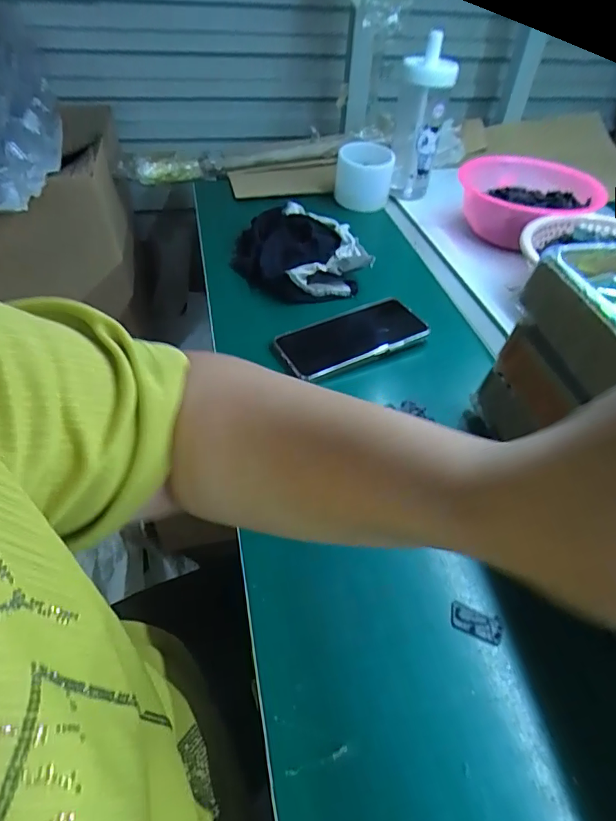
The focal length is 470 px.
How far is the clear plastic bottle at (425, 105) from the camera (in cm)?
71.0
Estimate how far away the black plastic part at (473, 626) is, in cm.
32.4
